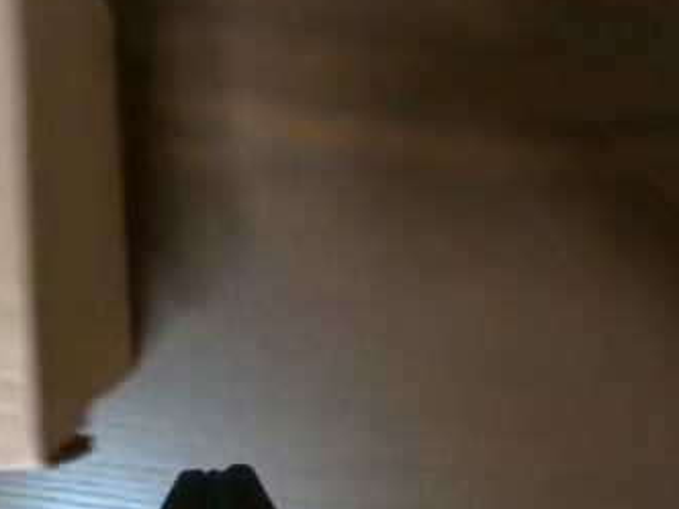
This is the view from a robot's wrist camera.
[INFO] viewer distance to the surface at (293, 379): 23.9 centimeters.
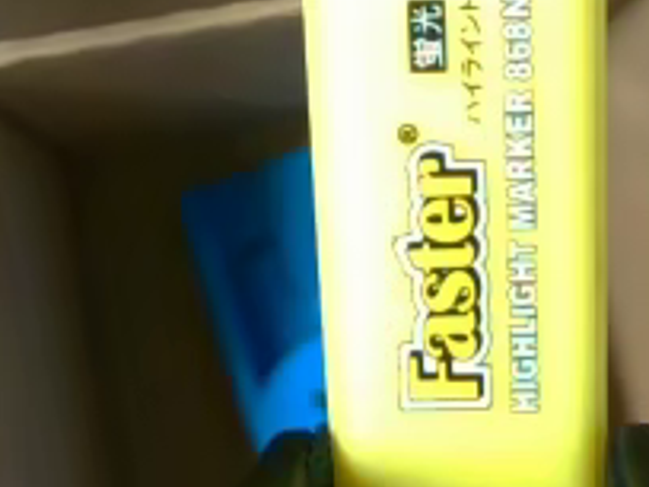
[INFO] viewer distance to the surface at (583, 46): 7.6 centimeters.
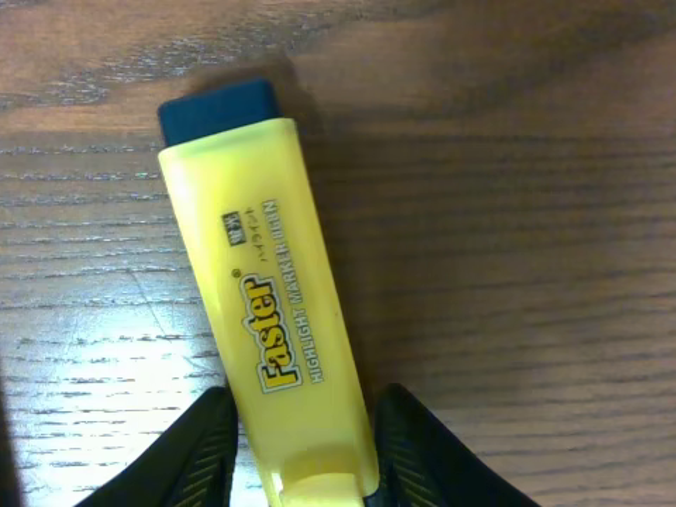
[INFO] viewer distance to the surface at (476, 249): 10.0 centimeters.
